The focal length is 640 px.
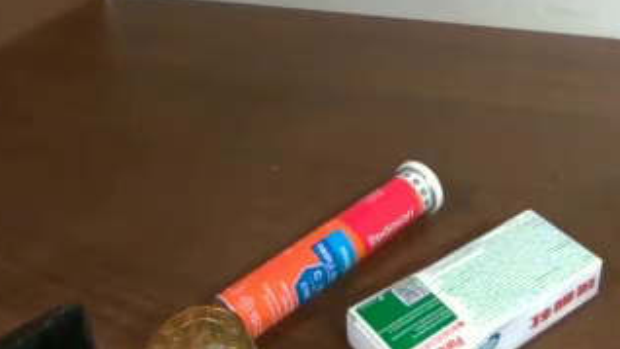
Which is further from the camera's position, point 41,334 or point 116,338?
point 116,338

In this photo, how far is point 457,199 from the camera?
0.39 metres

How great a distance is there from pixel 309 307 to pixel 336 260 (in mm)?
28

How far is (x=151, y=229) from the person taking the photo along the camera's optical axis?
0.40 m

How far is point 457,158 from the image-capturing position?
42.7cm

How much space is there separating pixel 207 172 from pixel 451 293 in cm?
21.0

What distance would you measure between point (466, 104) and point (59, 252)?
0.30 metres

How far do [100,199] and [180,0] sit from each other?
0.36 m

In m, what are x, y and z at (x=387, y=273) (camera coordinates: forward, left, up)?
(0.348, -0.043, -0.053)

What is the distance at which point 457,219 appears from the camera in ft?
1.24

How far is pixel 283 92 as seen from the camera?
0.53 metres

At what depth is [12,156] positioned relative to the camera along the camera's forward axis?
0.49 m

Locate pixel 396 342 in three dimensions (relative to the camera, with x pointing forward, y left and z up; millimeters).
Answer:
(276, -38, -71)

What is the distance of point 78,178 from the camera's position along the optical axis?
0.46 meters

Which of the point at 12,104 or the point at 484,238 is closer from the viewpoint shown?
the point at 484,238

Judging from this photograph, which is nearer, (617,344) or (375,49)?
(617,344)

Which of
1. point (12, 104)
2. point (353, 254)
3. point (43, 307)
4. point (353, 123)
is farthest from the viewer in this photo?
point (12, 104)

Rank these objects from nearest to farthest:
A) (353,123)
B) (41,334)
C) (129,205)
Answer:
(41,334), (129,205), (353,123)

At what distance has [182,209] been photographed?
1.365 feet

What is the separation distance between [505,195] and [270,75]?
251mm

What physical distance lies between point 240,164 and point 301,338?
0.16m

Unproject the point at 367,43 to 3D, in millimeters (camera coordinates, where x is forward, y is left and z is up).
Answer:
(594, -55, 124)

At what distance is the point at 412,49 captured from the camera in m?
0.57
